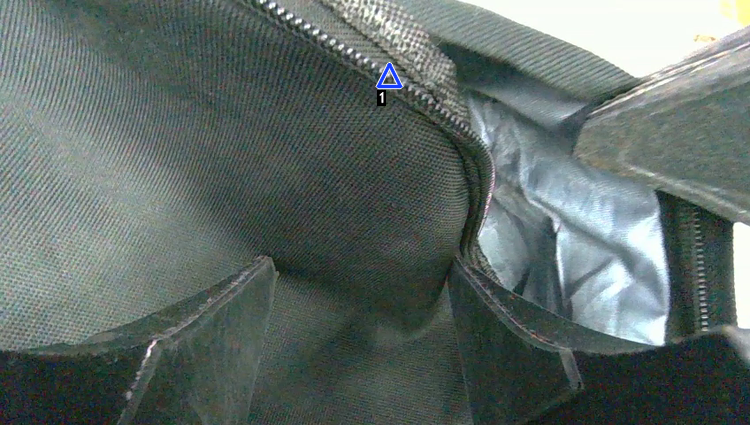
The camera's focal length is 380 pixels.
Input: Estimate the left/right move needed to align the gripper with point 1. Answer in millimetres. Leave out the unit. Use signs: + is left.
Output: -10
